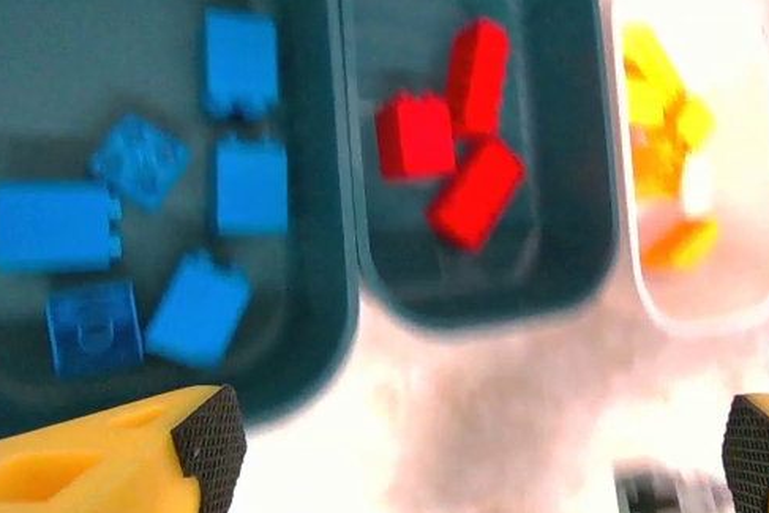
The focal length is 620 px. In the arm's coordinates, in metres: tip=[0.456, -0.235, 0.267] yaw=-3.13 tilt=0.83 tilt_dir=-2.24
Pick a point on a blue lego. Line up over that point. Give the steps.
Blue lego: pixel (52, 224)
Going straight down, the gripper lands at: (202, 333)
Offset right in the image ≈ -0.058 m
Offset up in the image ≈ 0.044 m
Image right, in the arm's axes = (cos(yaw), sin(yaw)) = (cos(-3.13), sin(-3.13)) = (-1.000, -0.012)
Image up, in the arm's axes = (-sin(yaw), cos(yaw)) = (0.012, -1.000)
Move = offset right × image right + offset up × image up = -0.058 × (-1.000, -0.012) + 0.044 × (0.012, -1.000) = (0.059, -0.043) m
Target = tip + move = (0.456, -0.235) + (0.059, -0.043) = (0.515, -0.278) m
Length of the move = √(0.059² + (-0.043)²) = 0.073 m
Lined up already (within 0.02 m)? 0.073 ≥ 0.02, so no
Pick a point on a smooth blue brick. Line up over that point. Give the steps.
Smooth blue brick: pixel (242, 48)
Going straight down, the gripper lands at: (202, 333)
Offset right in the image ≈ 0.009 m
Offset up in the image ≈ 0.132 m
Image right, in the arm's axes = (cos(yaw), sin(yaw)) = (cos(-3.13), sin(-3.13)) = (-1.000, -0.012)
Image up, in the arm's axes = (-sin(yaw), cos(yaw)) = (0.012, -1.000)
Move = offset right × image right + offset up × image up = 0.009 × (-1.000, -0.012) + 0.132 × (0.012, -1.000) = (-0.007, -0.132) m
Target = tip + move = (0.456, -0.235) + (-0.007, -0.132) = (0.449, -0.367) m
Length of the move = √((-0.007)² + (-0.132)²) = 0.132 m
Lined up already (within 0.02 m)? 0.132 ≥ 0.02, so no
